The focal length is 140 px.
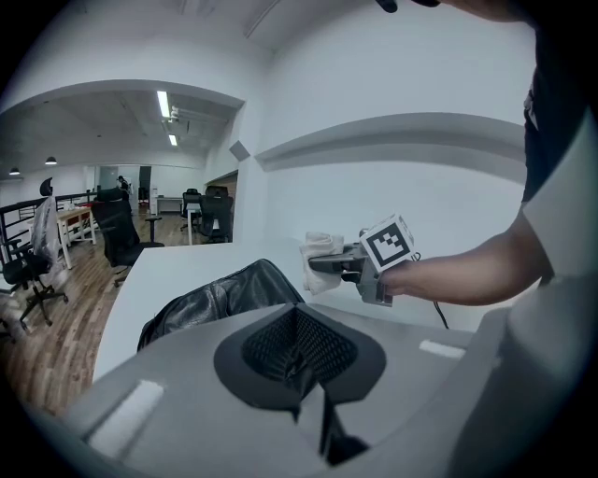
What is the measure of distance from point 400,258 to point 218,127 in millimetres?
5263

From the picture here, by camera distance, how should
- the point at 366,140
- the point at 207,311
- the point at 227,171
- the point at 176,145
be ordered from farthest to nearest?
the point at 176,145 → the point at 227,171 → the point at 366,140 → the point at 207,311

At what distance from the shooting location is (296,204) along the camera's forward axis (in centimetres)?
112.7

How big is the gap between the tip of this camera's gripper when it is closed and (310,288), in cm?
21.3

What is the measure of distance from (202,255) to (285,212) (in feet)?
2.638

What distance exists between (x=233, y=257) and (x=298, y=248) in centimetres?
42.6

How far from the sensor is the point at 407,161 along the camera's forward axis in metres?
0.519

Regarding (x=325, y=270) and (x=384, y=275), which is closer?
(x=384, y=275)

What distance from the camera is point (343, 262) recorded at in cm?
24.3

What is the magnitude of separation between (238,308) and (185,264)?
41.2cm

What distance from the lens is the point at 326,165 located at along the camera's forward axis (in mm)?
882

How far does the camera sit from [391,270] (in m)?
0.201

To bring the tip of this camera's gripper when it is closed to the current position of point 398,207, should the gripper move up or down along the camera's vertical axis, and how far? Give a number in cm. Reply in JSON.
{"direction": "up", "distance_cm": 19.3}

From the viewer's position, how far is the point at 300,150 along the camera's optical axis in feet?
3.460

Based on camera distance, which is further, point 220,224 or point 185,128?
point 185,128

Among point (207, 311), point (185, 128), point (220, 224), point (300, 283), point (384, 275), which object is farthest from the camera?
point (185, 128)

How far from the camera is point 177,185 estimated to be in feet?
14.127

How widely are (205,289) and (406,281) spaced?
0.406m

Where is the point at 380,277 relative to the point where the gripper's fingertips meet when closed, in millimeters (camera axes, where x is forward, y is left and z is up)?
(97, -135, -15)

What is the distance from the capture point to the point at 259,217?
5.189ft

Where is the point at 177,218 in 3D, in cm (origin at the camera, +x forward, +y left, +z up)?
(431.7, 427.6, 65.0)

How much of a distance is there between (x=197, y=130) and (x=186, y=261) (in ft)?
17.870

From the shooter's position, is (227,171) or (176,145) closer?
(227,171)

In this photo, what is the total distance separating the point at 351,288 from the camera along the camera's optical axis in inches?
20.37

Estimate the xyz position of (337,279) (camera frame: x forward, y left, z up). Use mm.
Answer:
(298, -97, -96)

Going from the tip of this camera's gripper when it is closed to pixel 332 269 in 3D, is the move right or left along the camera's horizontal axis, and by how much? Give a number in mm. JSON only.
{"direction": "right", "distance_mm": 64}

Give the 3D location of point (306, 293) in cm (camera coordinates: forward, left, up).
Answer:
(46.7, -4.4, -19.9)
